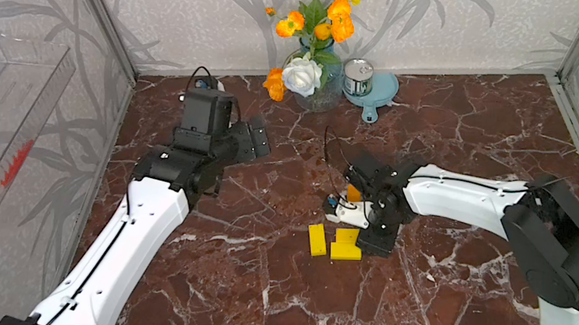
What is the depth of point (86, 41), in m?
1.07
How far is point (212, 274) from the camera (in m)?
0.89
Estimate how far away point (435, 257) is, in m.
0.91
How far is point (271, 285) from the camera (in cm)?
87.6
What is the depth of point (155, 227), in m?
0.50
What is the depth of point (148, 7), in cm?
111.3
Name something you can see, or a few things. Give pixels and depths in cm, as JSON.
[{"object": "red clip in shelf", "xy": [18, 161], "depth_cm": 67.0}, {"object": "artificial flower bouquet", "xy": [327, 16], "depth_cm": 78.6}, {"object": "small yellow wooden block", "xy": [317, 232], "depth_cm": 93.3}, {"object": "blue glass vase", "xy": [315, 50], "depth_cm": 100.9}, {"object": "silver metal can", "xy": [358, 70], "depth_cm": 116.3}]
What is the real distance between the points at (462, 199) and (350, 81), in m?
0.59
